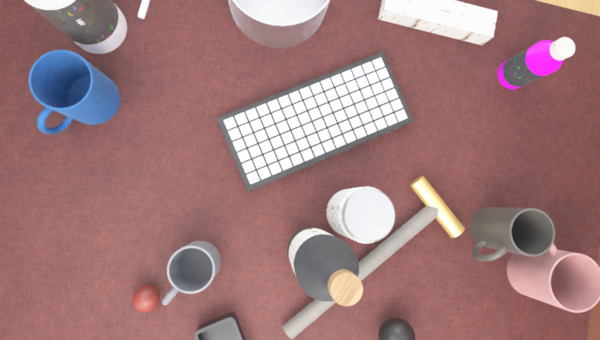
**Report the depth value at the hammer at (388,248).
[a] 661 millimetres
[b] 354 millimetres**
a

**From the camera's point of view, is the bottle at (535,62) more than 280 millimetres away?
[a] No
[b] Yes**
b

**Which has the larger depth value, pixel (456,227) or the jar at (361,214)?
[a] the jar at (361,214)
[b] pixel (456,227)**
b

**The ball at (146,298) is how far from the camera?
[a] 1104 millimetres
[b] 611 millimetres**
b

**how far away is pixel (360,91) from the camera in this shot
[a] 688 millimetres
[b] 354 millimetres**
a

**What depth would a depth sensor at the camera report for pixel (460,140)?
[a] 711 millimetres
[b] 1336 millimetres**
a

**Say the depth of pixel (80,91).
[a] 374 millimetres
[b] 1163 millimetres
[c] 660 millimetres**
c

